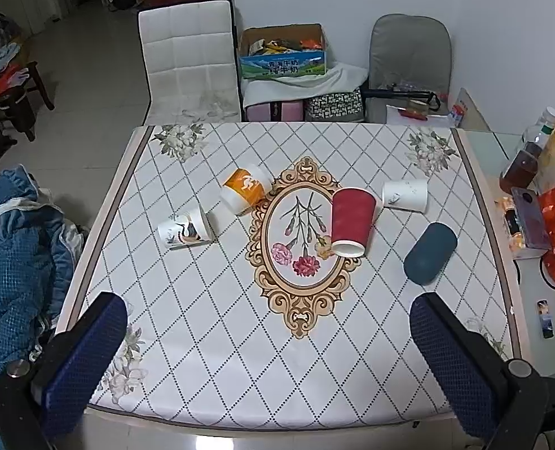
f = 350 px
<question>quick q: point <431, 90> farther from cam than point <506, 152>?</question>
<answer>yes</answer>
<question>quick q: point <370, 169> farther from cam than point <127, 71>?</question>
<answer>no</answer>
<question>How far does the camera sit from point <333, 255>? No need to be exact.</question>
<answer>65cm.</answer>
<question>How far into the scene is point <198, 237>, counting from the camera? No need to be exact.</question>
<answer>The camera is 64cm from point <198, 237>.</answer>
<question>How far away from the viewer does point <374, 234> sit? No need to be exact.</question>
<answer>It's about 68cm away.</answer>
